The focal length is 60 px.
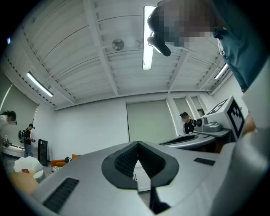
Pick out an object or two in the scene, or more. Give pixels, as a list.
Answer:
- cap [185,114]

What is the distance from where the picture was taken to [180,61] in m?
1.104

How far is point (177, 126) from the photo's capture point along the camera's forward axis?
1546mm

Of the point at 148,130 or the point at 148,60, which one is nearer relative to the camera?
the point at 148,60

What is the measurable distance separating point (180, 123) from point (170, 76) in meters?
1.380

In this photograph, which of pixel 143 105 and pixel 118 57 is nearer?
pixel 118 57

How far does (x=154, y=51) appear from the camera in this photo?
3.276ft

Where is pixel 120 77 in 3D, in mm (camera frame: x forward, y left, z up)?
(1480, 370, 782)

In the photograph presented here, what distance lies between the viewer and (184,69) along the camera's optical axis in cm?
136.6

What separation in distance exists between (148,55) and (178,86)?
67.76 inches

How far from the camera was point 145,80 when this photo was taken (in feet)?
5.512

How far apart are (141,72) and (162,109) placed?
1.237 m

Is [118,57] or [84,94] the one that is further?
[84,94]

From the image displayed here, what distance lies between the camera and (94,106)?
6.126ft

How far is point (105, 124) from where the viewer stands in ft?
5.226

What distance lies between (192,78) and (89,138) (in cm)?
370.7

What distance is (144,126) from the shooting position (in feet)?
5.620

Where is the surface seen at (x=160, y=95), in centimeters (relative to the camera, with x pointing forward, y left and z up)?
(197.8, -79.8, 43.9)
